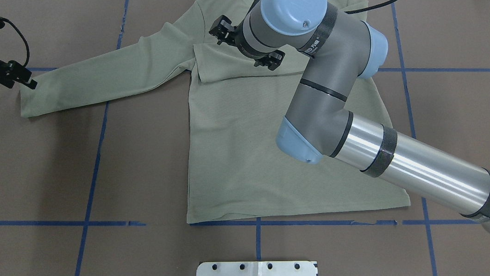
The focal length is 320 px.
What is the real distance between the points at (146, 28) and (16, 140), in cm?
43.9
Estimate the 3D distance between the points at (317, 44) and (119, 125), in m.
0.607
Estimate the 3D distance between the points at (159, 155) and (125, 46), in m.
0.339
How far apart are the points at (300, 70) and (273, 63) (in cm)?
27.1
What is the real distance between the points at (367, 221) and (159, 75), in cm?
65.0
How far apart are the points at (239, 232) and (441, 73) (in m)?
0.686
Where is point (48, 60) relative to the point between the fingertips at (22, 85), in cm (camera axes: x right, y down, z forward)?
3.2, -7.3, 5.3
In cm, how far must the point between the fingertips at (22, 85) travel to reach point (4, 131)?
12.6
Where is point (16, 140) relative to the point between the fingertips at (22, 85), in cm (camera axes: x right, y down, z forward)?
0.3, 14.2, -2.4
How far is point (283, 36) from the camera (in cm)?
44.6
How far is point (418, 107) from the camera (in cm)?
86.3
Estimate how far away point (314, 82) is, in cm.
46.2
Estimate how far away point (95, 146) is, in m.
0.818
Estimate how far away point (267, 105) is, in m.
0.858
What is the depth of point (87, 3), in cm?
97.3
